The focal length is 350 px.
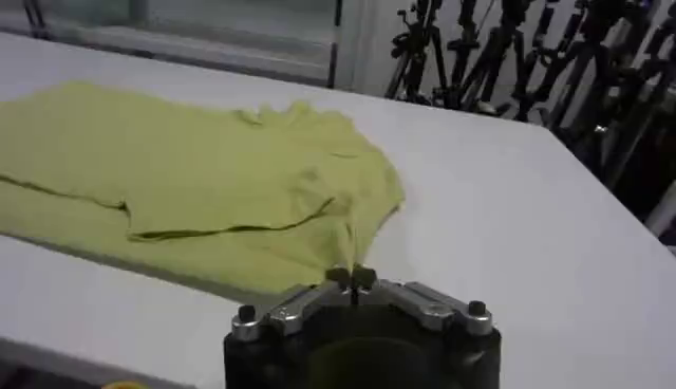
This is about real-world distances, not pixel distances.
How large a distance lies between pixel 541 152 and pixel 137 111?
0.585 meters

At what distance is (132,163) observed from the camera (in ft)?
1.209

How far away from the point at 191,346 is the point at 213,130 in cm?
31.1

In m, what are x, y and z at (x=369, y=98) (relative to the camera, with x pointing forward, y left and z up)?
(0.662, -0.051, 0.193)

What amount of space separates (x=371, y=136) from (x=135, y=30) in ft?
4.081

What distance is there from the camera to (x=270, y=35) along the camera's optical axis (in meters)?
1.417

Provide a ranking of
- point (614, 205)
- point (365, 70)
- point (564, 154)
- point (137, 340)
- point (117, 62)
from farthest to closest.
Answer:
point (365, 70), point (117, 62), point (564, 154), point (614, 205), point (137, 340)

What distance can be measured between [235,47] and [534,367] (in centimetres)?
128.9

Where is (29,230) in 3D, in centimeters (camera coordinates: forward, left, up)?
(27.2, 24.6, -2.3)

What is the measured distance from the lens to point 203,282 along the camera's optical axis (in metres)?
0.250

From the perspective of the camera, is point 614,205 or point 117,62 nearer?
point 614,205

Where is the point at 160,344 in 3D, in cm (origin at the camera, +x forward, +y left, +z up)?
(20.4, 10.7, -8.4)

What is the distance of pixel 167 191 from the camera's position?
1.092 feet

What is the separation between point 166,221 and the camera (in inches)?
11.53

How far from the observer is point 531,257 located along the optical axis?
317 mm

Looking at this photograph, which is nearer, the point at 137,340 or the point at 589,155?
the point at 137,340

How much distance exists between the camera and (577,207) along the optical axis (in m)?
0.406

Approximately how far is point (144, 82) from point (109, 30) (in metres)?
0.910

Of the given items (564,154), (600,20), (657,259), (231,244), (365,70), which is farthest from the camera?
(365,70)

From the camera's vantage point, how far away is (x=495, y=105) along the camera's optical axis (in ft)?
4.321

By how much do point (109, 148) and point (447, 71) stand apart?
1.277 meters

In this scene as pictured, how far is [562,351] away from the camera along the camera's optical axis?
0.764 ft
